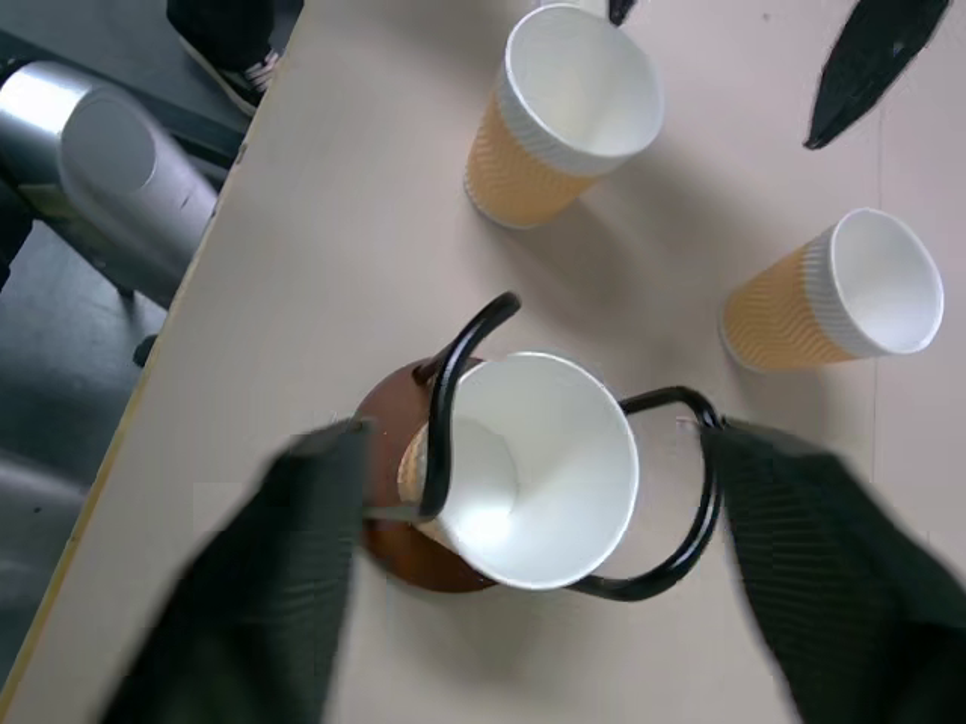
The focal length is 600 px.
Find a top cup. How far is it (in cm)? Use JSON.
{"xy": [575, 106], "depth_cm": 29.2}
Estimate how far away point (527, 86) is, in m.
0.28
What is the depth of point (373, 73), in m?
0.31
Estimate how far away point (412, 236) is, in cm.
29.8
